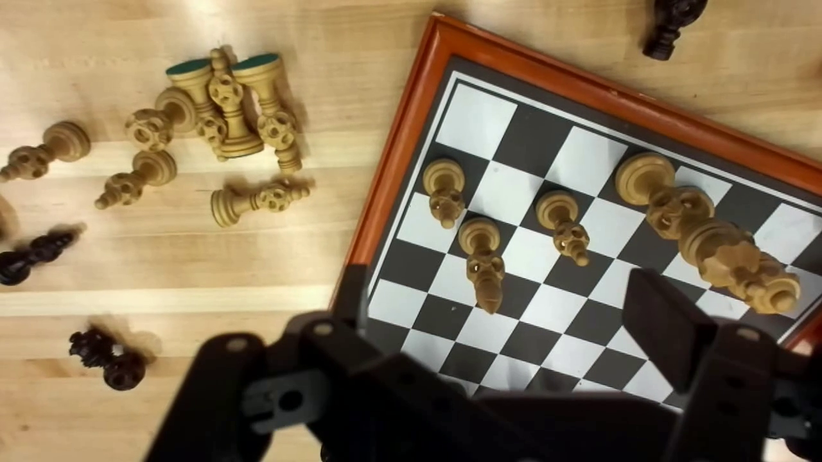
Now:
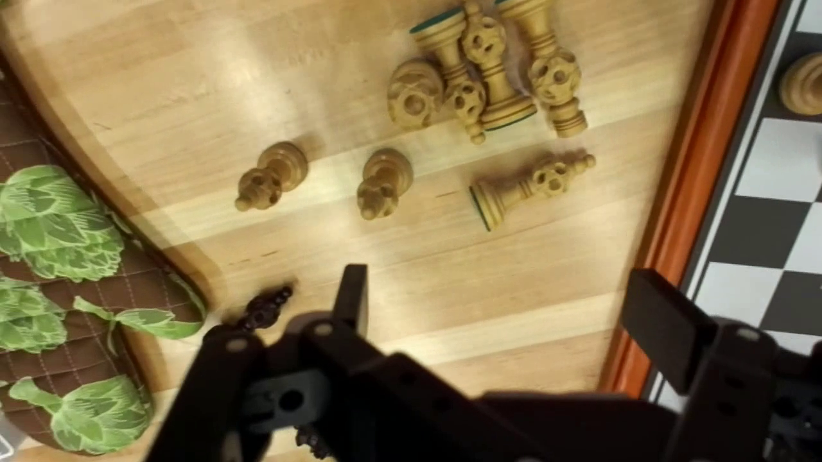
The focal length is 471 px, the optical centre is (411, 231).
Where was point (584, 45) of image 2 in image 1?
[307, 109]
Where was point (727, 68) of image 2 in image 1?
[393, 153]
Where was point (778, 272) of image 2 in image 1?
[424, 294]
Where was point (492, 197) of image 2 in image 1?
[224, 204]
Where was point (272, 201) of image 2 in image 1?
[36, 175]
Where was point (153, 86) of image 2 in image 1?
out of view
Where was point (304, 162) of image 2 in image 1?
[86, 141]
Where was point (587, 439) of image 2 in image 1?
on the gripper
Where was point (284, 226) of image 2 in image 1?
[70, 185]
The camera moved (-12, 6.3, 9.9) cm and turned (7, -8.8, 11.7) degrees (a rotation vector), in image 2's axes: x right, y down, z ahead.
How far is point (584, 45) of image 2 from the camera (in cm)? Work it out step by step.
Match in image 1: (307, 109)
Lens distortion: small
Corrected for the turn = (307, 109) rotated by (-7, 8.8, -11.7) degrees = (366, 186)
Shift in x = 366 - 584 = -218 px
Pixels from centre = 366 - 411 = -45 px
Depth = (focal length * move right - pixels from centre * move ahead) / shift = (471 * (-12) - (-45) * 9.9) / (-218) = (-5652 - (-445.5)) / (-218) = -5206.5 / (-218) = 23.9 cm
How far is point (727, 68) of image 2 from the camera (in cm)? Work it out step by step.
Match in image 1: (393, 153)
Lens distortion: small
Corrected for the turn = (393, 153) rotated by (-7, 8.8, -11.7) degrees = (455, 209)
Shift in x = 455 - 727 = -272 px
Pixels from centre = 455 - 411 = 44 px
Depth = (focal length * move right - pixels from centre * move ahead) / shift = (471 * (-12) - 44 * 9.9) / (-272) = (-5652 - 435.6) / (-272) = -6087.6 / (-272) = 22.4 cm
